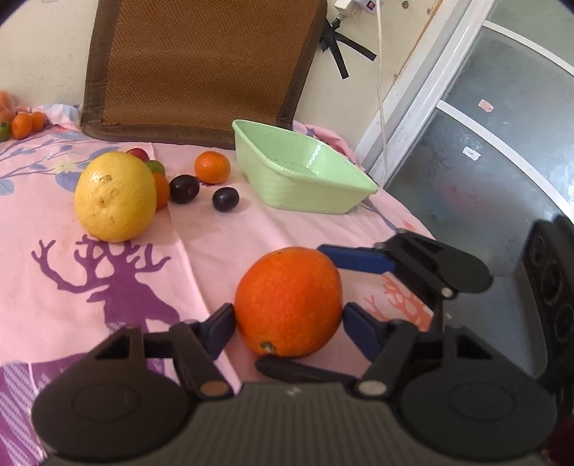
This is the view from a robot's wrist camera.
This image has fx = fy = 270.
the large orange at pixel (288, 301) depth = 0.122 m
the big yellow citrus at pixel (114, 197) depth = 0.138 m
grip width for the large orange at pixel (288, 301) = 0.056 m
real distance the large orange at pixel (288, 301) to the big yellow citrus at pixel (114, 197) = 0.124 m
